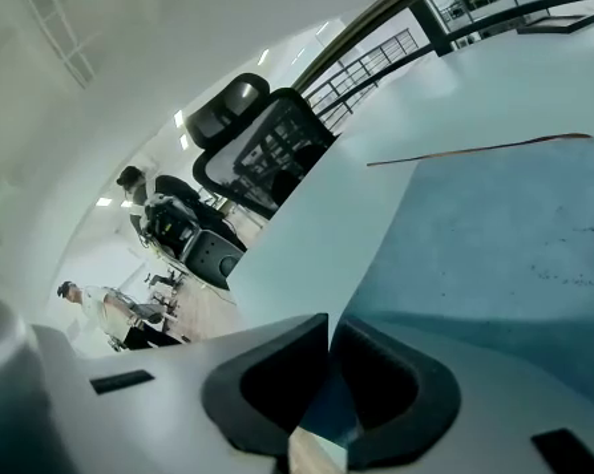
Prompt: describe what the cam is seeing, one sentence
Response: A black two-fingered gripper is over a pale table with a flat blue sheet and a thin brown strip on it, with office chairs and two people in the background.

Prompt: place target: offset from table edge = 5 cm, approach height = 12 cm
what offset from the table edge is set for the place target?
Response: 5 cm

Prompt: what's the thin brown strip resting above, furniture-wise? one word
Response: Table

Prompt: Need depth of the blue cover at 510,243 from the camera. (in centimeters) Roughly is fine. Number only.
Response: 7

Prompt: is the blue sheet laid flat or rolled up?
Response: It's laid out flat.

